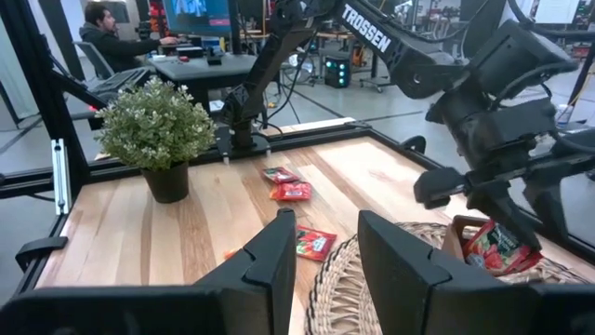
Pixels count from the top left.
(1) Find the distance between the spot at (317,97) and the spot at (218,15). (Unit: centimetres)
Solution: 339.3 cm.
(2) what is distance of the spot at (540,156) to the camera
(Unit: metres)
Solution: 0.313 m.
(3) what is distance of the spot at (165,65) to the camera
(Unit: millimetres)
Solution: 1184 mm.
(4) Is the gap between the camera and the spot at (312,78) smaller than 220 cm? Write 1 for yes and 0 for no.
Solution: 0
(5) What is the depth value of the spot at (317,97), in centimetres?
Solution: 446.8 cm.
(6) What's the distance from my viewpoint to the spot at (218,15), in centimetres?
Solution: 116.0 cm.
